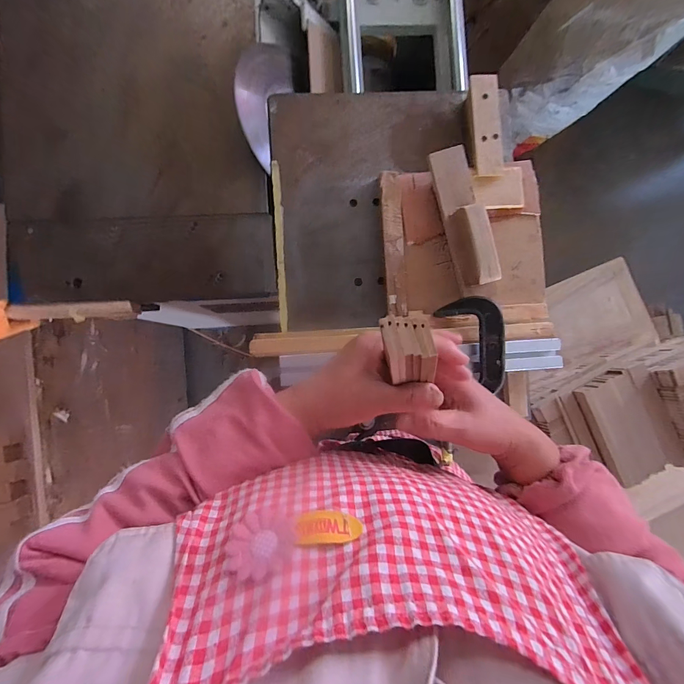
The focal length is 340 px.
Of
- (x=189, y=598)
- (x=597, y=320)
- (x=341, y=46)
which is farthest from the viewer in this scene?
(x=597, y=320)

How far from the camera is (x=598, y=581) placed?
0.21 m

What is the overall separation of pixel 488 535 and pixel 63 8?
2.615ft

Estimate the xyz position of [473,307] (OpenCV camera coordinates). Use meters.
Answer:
(0.172, -0.045, 0.446)

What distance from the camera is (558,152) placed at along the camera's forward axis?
1.32m

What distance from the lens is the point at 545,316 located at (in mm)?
473

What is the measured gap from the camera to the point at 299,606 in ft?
0.54

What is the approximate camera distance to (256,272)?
485mm

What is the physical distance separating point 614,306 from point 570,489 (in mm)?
681

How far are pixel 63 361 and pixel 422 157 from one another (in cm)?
71.6

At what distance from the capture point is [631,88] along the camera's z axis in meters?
1.16

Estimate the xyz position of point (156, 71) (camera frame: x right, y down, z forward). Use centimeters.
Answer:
(-26.1, -38.1, 48.0)

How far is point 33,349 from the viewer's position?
564 millimetres

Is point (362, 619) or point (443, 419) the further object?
point (443, 419)

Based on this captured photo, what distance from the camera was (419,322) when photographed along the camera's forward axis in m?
0.22

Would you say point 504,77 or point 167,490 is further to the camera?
point 504,77

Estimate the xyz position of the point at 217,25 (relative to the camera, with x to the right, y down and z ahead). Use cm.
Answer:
(-17.9, -45.4, 48.9)

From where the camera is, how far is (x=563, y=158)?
1324 mm

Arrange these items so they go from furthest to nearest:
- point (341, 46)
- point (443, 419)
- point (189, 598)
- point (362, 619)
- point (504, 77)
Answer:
point (504, 77) → point (341, 46) → point (443, 419) → point (189, 598) → point (362, 619)

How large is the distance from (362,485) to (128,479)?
18.0cm

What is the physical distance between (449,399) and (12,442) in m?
0.66

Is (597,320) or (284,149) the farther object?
(597,320)

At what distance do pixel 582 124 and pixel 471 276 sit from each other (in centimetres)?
133.1
